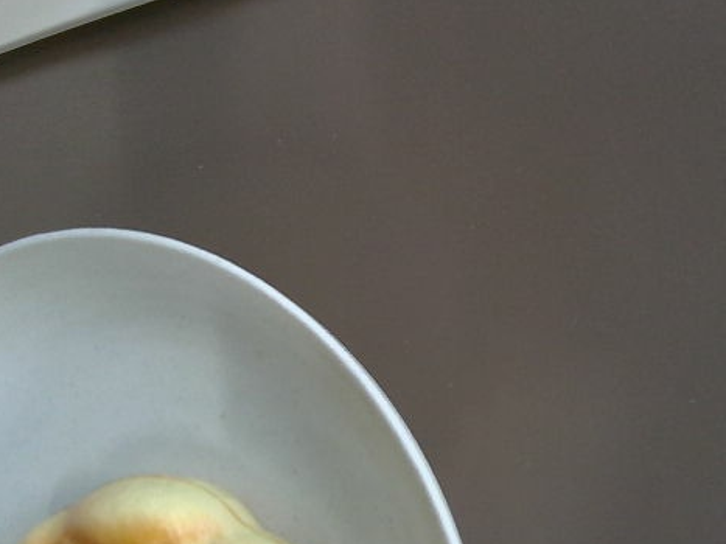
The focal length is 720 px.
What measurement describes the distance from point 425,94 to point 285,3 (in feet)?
0.255

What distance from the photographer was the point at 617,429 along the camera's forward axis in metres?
0.250

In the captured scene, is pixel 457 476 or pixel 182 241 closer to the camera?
pixel 457 476

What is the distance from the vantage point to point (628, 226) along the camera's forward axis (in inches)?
9.81

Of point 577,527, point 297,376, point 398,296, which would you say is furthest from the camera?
point 398,296

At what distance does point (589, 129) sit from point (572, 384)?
0.093 m

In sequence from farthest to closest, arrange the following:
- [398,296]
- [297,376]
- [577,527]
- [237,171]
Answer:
[237,171], [398,296], [577,527], [297,376]

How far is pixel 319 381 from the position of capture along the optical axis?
0.186 meters

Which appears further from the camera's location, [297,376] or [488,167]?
[488,167]

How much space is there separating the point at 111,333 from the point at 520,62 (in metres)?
0.173

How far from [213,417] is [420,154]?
141 mm

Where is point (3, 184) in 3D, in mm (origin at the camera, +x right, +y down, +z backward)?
(-182, -44, -380)

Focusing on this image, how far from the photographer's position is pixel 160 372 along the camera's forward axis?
19.3 cm

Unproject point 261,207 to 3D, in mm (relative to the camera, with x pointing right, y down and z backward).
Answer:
(-43, -28, -316)

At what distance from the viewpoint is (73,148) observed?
14.25 inches

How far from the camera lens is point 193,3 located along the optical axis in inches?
13.13

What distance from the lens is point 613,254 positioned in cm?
25.1

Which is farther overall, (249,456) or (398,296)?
(398,296)

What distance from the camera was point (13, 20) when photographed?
0.372 meters

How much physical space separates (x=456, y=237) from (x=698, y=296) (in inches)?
3.56

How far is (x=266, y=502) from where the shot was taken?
184mm

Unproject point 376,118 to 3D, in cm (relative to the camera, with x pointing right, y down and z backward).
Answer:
(0.6, -6.2, -29.2)

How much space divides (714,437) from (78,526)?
19.7 cm
